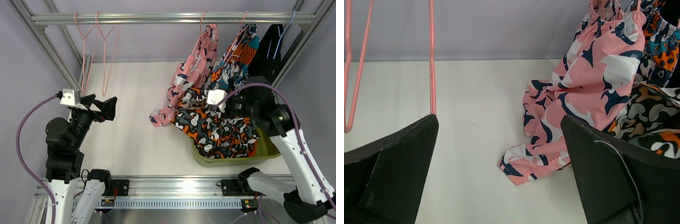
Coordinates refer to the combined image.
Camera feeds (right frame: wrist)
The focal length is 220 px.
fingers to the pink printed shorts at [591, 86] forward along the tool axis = 187 mm
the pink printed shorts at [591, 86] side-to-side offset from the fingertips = 164 mm right
